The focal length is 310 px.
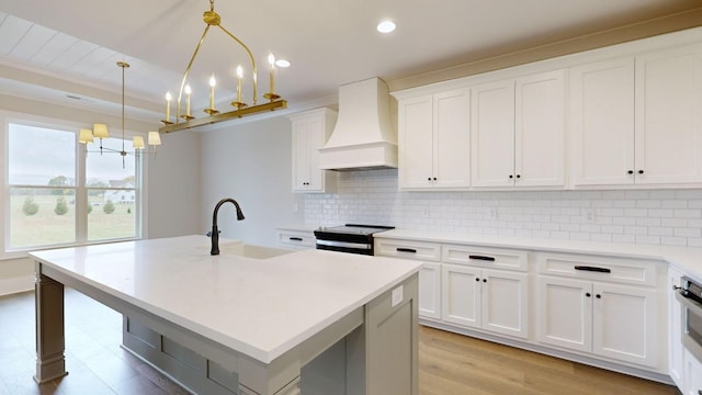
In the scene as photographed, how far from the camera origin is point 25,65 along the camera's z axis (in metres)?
3.66

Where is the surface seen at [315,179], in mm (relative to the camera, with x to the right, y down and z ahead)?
(-475, -241, 4074)

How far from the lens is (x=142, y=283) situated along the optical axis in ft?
4.75

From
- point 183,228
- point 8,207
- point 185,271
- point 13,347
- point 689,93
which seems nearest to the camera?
point 185,271

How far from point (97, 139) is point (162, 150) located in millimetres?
924

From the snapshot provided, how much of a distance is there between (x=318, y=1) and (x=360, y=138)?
1.54 meters

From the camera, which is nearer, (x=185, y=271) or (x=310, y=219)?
(x=185, y=271)

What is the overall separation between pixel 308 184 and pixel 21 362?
120 inches

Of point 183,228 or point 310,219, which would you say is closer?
point 310,219

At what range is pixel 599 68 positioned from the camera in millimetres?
2447

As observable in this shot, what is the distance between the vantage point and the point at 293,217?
472 centimetres

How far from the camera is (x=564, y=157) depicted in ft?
8.52

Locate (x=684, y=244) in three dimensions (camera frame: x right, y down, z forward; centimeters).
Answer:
(260, 36, 238)

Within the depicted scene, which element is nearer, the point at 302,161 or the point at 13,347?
the point at 13,347

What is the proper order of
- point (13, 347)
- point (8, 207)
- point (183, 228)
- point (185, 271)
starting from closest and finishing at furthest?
point (185, 271) < point (13, 347) < point (8, 207) < point (183, 228)

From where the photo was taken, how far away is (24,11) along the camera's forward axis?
2221 mm

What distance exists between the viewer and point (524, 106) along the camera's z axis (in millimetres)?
2758

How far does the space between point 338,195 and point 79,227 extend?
4002mm

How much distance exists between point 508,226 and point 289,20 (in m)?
2.78

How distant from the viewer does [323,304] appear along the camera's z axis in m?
1.16

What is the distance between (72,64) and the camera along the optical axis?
12.1ft

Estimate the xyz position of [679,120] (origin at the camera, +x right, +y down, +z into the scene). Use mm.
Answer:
(2365, -557, 2201)

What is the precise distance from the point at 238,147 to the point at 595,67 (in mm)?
4960
